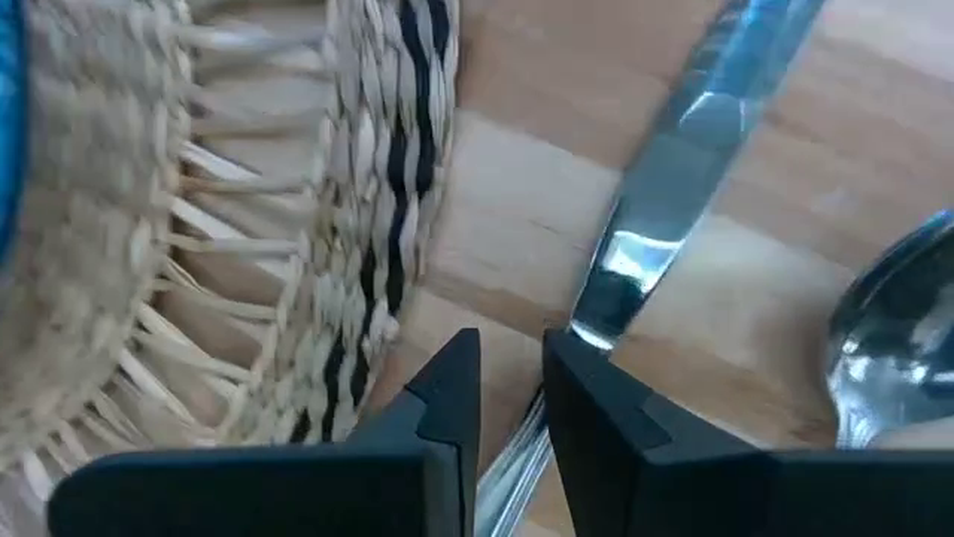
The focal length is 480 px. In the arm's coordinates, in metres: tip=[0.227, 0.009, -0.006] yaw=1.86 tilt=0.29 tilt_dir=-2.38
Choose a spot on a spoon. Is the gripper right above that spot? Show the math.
Spoon: at (895, 351)
Where the gripper would land: (525, 344)
Error right in the picture ≈ 0.078 m
Error up in the picture ≈ 0.002 m
Picture right, in the arm's axes = (cos(yaw), sin(yaw)) = (cos(1.86), sin(1.86)) = (-0.285, 0.958)
Picture up, in the arm's axes = (-sin(yaw), cos(yaw)) = (-0.958, -0.285)
Move = error right * picture right + error up * picture up = 0.078 * (-0.285, 0.958) + 0.002 * (-0.958, -0.285) = (-0.024, 0.074) m
Goal = tip + move = (0.227, 0.009) + (-0.024, 0.074) = (0.203, 0.083) m
Distance to move = sqrt((-0.024)^2 + 0.074^2) = 0.078 m
Lined up (within 0.02 m)? 0.078 >= 0.02, so no
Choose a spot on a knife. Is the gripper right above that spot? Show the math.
Knife: at (678, 164)
Where the gripper would land: (525, 344)
Error right in the picture ≈ 0.033 m
Error up in the picture ≈ 0.042 m
Picture right, in the arm's axes = (cos(yaw), sin(yaw)) = (cos(1.86), sin(1.86)) = (-0.285, 0.958)
Picture up, in the arm's axes = (-sin(yaw), cos(yaw)) = (-0.958, -0.285)
Move = error right * picture right + error up * picture up = 0.033 * (-0.285, 0.958) + 0.042 * (-0.958, -0.285) = (-0.050, 0.020) m
Goal = tip + move = (0.227, 0.009) + (-0.050, 0.020) = (0.177, 0.029) m
Distance to move = sqrt((-0.050)^2 + 0.020^2) = 0.054 m
Lined up (within 0.02 m)? 0.054 >= 0.02, so no
